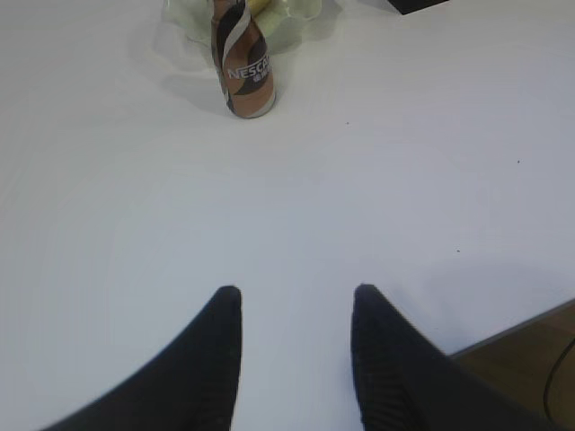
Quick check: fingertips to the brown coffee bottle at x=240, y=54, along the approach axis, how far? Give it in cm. Still 35.4 cm.
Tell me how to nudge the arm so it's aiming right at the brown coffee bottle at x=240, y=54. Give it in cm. 5.1 cm left and 5.1 cm up, roughly.
